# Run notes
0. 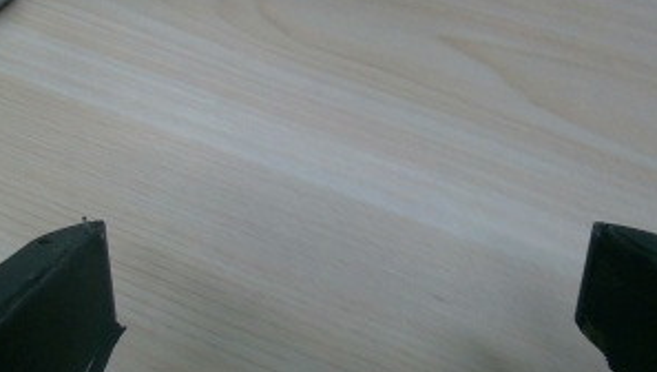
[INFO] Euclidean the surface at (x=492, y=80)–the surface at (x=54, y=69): 6 inches
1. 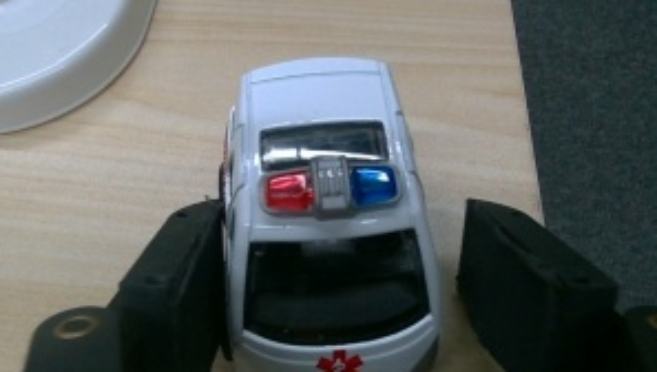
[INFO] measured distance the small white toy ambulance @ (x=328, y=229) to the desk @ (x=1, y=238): 3 inches
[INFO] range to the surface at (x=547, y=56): 37 inches
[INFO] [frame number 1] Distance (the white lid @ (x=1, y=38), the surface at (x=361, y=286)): 5 inches
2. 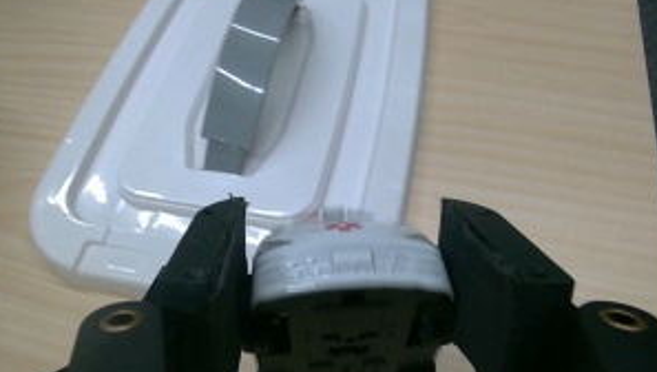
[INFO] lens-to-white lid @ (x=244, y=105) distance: 9 inches
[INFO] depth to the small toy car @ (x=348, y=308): 3 inches
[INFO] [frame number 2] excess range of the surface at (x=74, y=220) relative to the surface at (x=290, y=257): 5 inches
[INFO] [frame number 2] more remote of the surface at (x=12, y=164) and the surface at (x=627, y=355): The surface at (x=12, y=164)
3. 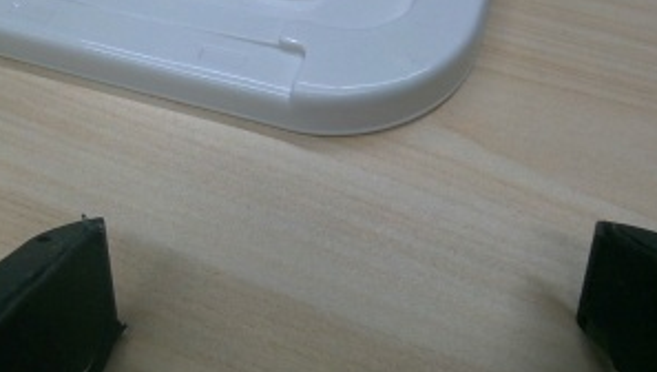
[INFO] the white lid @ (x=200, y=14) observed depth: 5 inches
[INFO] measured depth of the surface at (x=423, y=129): 5 inches
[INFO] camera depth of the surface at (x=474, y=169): 5 inches
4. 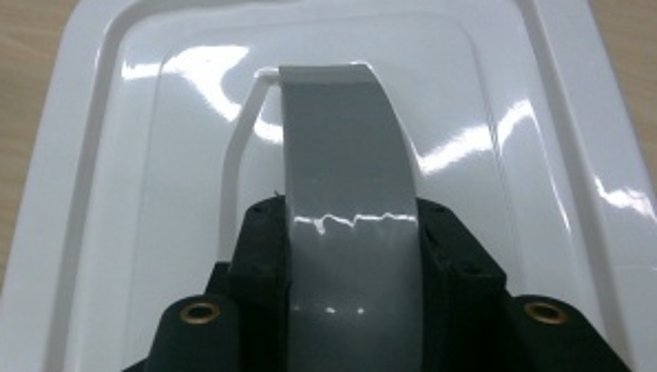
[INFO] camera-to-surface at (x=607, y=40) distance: 11 inches
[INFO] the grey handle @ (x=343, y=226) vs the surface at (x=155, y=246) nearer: The grey handle @ (x=343, y=226)
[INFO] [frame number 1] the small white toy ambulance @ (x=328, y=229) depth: 3 inches
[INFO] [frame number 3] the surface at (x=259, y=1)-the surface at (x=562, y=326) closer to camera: The surface at (x=562, y=326)
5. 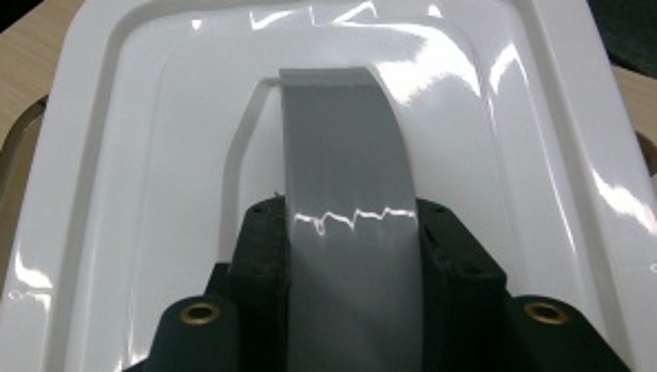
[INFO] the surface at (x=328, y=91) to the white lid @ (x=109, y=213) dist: 3 inches
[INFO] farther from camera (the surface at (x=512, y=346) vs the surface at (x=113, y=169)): The surface at (x=113, y=169)
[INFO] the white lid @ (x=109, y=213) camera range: 5 inches
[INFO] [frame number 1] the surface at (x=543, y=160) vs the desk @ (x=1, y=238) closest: The desk @ (x=1, y=238)
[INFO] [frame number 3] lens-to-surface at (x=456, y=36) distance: 5 inches
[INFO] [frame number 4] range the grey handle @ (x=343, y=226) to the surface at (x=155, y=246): 3 inches
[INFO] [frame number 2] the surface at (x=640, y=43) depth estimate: 11 inches
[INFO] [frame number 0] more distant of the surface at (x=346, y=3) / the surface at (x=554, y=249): The surface at (x=346, y=3)
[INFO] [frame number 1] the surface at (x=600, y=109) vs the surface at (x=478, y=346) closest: The surface at (x=478, y=346)
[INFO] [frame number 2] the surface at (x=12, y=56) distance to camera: 11 inches
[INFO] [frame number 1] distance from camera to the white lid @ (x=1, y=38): 5 inches
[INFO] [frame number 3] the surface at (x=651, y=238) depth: 3 inches
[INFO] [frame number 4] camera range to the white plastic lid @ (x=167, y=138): 6 inches
